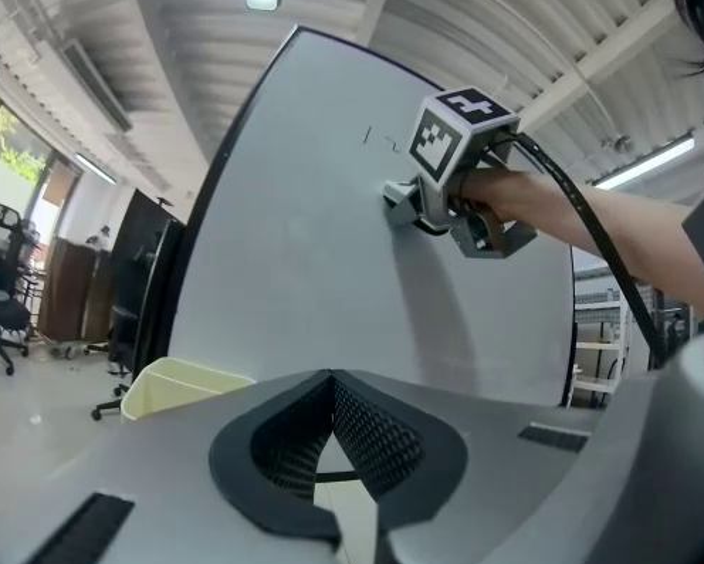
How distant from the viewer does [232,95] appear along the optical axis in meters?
1.557

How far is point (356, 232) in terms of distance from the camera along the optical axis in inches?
12.09

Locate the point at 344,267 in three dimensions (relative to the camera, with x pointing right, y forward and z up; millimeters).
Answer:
(-11, 294, 19)

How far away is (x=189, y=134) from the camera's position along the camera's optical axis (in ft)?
6.217

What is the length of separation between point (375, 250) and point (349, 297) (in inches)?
3.20

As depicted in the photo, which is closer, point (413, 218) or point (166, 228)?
point (166, 228)

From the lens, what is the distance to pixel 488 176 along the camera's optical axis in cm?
18.9

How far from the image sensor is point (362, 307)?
0.298 m

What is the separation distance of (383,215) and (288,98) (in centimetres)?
26.8

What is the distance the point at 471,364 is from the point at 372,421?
0.389 meters

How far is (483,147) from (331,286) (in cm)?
23.9

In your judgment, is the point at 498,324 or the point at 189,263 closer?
the point at 189,263

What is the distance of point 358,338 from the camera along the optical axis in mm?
291

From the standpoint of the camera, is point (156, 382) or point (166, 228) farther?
point (166, 228)

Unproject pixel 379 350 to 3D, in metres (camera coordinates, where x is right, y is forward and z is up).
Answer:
(0.040, 0.302, -0.098)

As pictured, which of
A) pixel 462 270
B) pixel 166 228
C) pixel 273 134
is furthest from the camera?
pixel 462 270

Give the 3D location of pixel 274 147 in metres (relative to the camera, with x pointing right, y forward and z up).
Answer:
(-0.113, 0.270, 0.201)

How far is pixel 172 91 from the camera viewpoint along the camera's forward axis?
1212 millimetres

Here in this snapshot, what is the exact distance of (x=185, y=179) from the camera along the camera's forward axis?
299.8 centimetres

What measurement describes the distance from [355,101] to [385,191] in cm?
21.1

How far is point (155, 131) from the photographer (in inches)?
72.32

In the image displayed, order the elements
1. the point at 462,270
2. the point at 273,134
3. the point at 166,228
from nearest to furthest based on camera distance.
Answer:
the point at 166,228 < the point at 273,134 < the point at 462,270

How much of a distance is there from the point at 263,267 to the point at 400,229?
22.0cm
